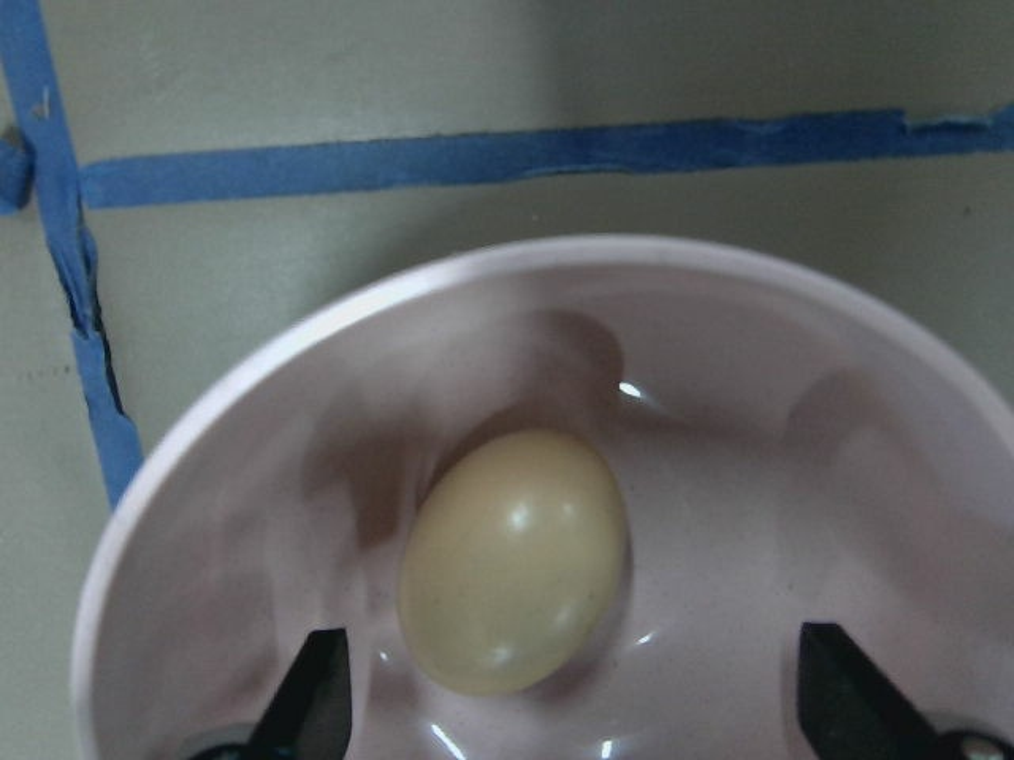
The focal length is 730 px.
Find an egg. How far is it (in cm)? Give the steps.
Pixel: (512, 562)
Opposite edges: (480, 694), (546, 429)
Span in pixels = √((546 − 480)² + (694 − 429)²) = 273 px
Actual span ≈ 5.3 cm
Depth = focal length × actual span ÷ span in pixels = 730 × 5.3 ÷ 273 = 14.2 cm
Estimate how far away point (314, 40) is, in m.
0.143
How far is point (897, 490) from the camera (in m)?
0.127
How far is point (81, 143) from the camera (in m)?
0.147
